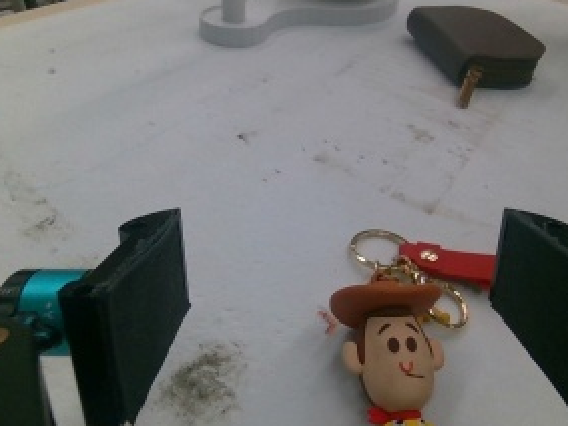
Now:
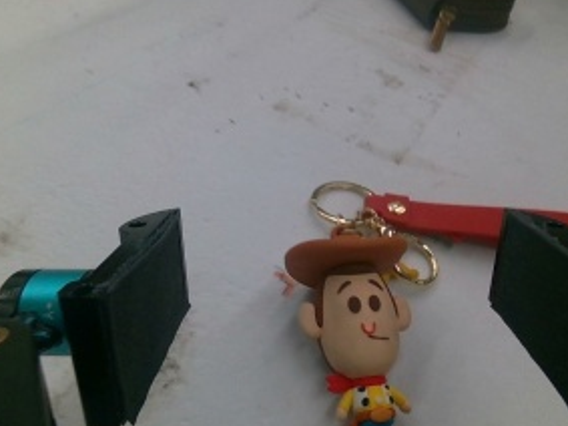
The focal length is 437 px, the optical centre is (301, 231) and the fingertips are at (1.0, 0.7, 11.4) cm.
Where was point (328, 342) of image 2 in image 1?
[369, 378]
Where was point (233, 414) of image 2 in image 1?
out of view
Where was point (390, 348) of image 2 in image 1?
[425, 385]
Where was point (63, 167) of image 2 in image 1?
[130, 210]
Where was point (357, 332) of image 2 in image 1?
[396, 369]
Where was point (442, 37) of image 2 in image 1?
[470, 93]
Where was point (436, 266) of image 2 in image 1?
[466, 311]
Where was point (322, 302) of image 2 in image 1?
[364, 341]
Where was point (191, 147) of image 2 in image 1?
[241, 194]
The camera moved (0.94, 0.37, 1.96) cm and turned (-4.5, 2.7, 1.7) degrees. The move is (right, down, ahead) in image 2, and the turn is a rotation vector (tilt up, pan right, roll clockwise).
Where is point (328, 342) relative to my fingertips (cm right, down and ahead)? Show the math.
Match in image 1: (369, 378)
Lens distortion: small, but the point shifts too little to triangulate reliably
Depth by eye ≈ 13.2 cm
Right of the camera = (x - centre x) * depth / focal length = (328 - 301) * 13.2 / 437 = 0.8 cm
Down from the camera = (y - centre y) * depth / focal length = (342 - 231) * 13.2 / 437 = 3.4 cm
From the fingertips = (right, down, depth) - fingertips = (0.8, 3.4, 13.2) - (1.0, 0.7, 11.4) = (-0.2, 2.7, 1.8) cm
Between the fingers? no
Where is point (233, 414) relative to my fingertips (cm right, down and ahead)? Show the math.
Match in image 1: out of view, so can't triangulate
Depth by eye ≈ 12.9 cm
Right of the camera = (x - centre x) * depth / focal length = (233 - 301) * 12.9 / 437 = -2.0 cm
Down from the camera = (y - centre y) * depth / focal length = (414 - 231) * 12.9 / 437 = 5.4 cm
From the fingertips = (right, down, depth) - fingertips = (-2.0, 5.4, 12.9) - (1.0, 0.7, 11.4) = (-3.0, 4.7, 1.5) cm
Between the fingers? no
